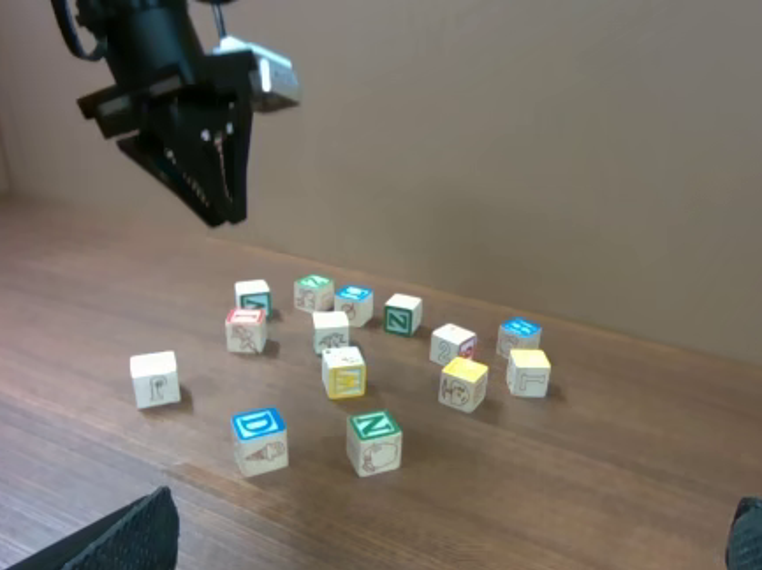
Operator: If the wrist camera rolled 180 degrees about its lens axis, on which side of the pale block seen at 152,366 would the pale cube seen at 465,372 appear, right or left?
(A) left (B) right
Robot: A
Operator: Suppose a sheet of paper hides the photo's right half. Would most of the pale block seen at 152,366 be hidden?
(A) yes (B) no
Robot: B
